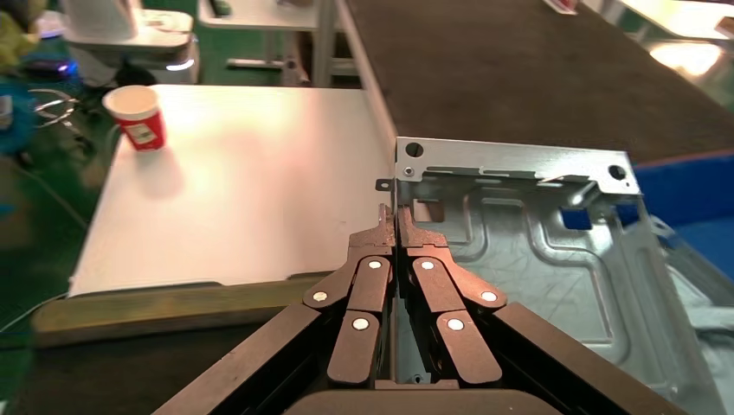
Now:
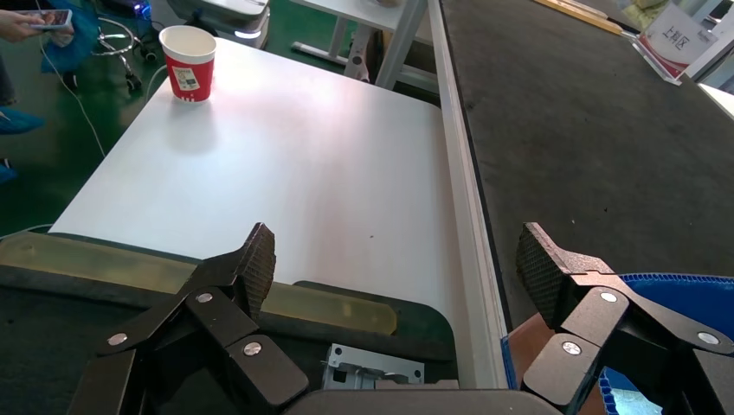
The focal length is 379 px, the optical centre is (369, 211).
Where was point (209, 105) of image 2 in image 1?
[168, 148]
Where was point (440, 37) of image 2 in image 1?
[351, 34]
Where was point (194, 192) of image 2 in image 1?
[179, 229]
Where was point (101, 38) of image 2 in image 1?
[39, 109]
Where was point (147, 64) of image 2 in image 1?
[92, 121]
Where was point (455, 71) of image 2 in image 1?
[369, 63]
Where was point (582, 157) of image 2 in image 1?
[492, 107]
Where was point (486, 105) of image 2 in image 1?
[401, 86]
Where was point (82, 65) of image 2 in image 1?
[29, 141]
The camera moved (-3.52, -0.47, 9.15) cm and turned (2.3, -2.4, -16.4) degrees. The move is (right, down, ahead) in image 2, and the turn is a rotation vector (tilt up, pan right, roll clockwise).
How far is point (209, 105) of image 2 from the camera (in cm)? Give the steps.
In image 1: (168, 148)
Lens distortion: small
With the camera's turn undone = (168, 148) rotated by (-2.3, 2.4, 16.4) degrees = (212, 114)
Parallax in y = 114 - 105 = 9 px, too small to triangulate
Depth: about 68.4 cm
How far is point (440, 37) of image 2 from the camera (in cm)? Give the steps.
In image 1: (351, 34)
Lens distortion: small
With the camera's turn undone = (351, 34) rotated by (-2.3, 2.4, 16.4) degrees = (415, 56)
Parallax in x = 415 - 440 = -25 px
Pixels from centre = 415 - 369 = 46 px
Depth = (focal length * move right - pixels from centre * move ahead) / parallax = (379 * (-3.52) - 46 * 9.15) / (-25) = (-1334.08 - 420.9) / (-25) = -1754.98 / (-25) = 70.2 cm
